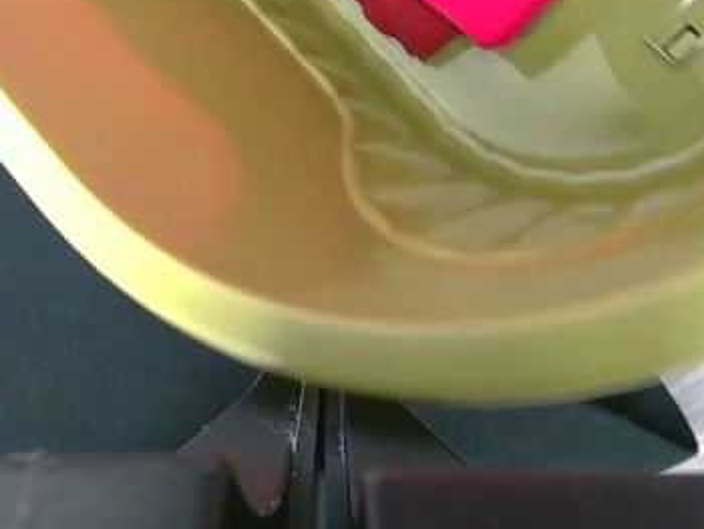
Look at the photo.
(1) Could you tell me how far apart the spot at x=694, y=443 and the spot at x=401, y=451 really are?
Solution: 17.8 cm
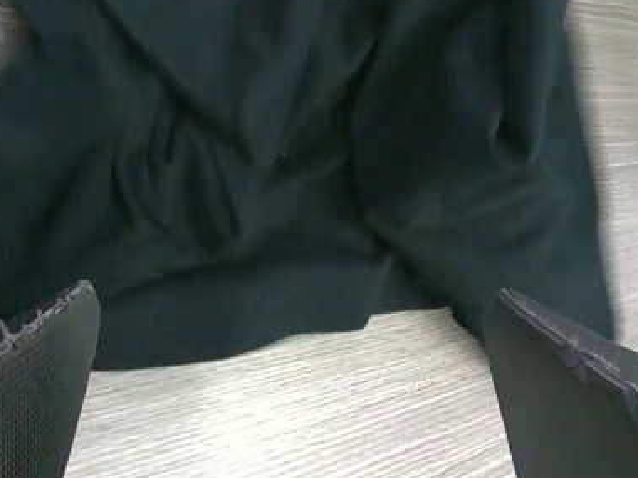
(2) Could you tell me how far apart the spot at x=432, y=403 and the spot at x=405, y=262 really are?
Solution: 6.6 cm
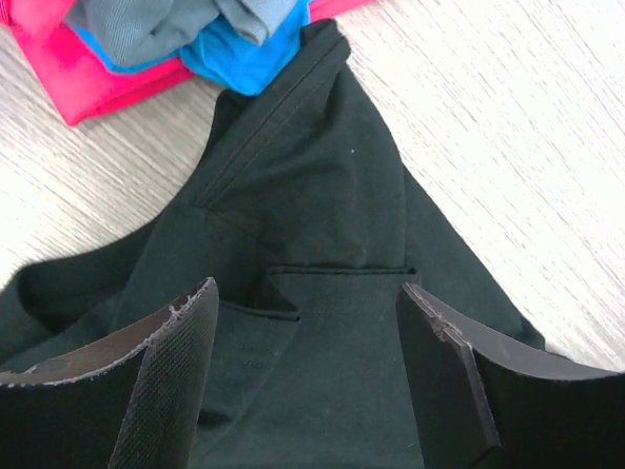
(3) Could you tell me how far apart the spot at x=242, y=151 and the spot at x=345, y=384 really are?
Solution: 13.8 cm
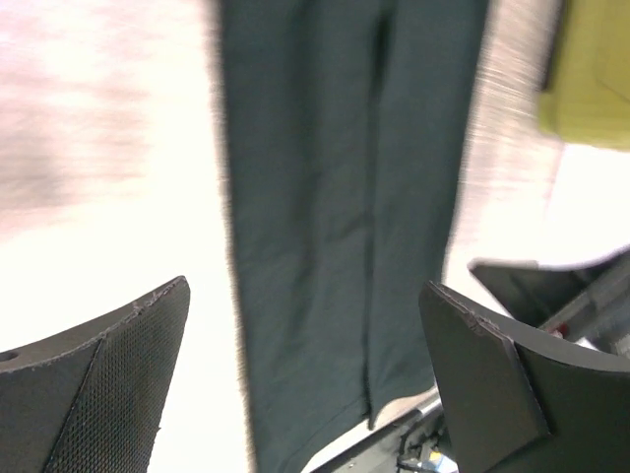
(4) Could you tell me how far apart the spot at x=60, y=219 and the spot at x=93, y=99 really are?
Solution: 5.7 cm
